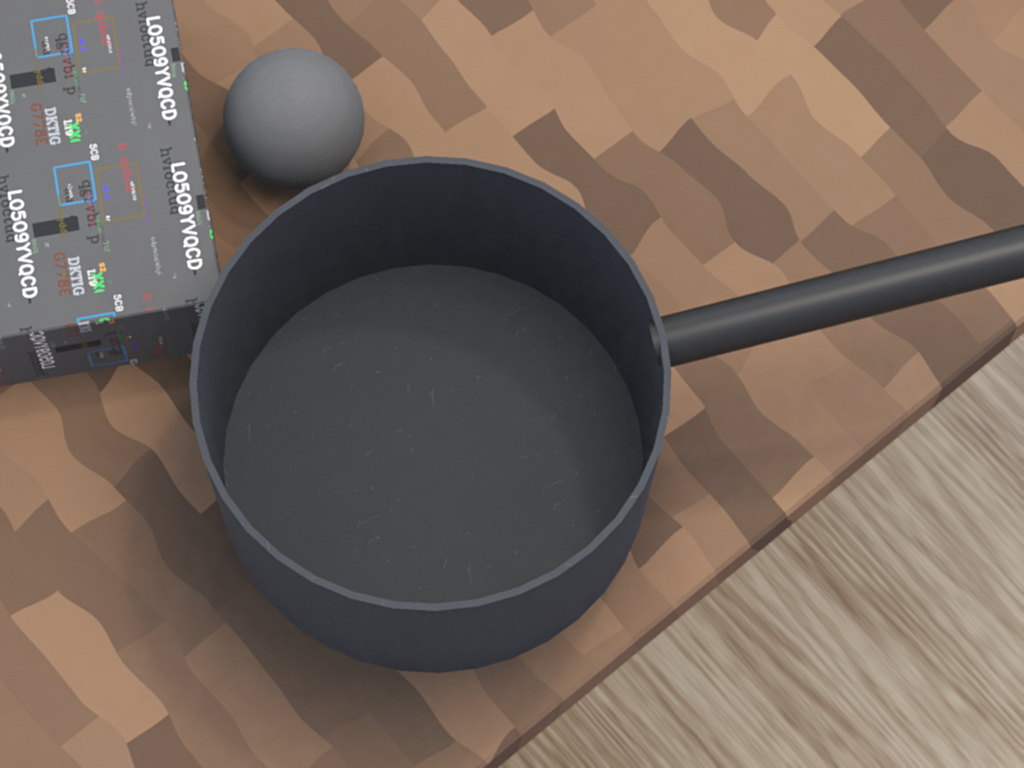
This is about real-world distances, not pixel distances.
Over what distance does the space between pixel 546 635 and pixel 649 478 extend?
110 mm

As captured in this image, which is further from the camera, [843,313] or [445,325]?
[445,325]

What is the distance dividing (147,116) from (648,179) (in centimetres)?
23.4

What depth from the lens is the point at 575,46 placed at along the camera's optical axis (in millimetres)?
1493

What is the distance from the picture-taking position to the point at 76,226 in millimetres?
1394

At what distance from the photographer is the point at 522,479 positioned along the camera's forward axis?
4.652 feet

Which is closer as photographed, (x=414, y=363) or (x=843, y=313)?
(x=843, y=313)

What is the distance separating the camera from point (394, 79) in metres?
1.486

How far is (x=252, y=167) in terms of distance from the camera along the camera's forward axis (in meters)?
1.430

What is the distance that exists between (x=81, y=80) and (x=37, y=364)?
0.128 meters

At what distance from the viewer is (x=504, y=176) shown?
1349 mm

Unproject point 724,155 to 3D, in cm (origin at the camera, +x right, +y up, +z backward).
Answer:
(9.9, 10.6, -147.6)

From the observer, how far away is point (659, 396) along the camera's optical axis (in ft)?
4.389

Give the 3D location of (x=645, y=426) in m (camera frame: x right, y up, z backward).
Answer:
(0.059, -0.019, -1.403)

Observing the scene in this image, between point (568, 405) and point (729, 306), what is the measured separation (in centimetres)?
13.1

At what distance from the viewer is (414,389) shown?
143.1 cm

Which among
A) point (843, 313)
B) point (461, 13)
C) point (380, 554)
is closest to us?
point (843, 313)

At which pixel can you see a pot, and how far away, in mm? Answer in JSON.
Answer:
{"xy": [468, 400], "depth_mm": 1430}
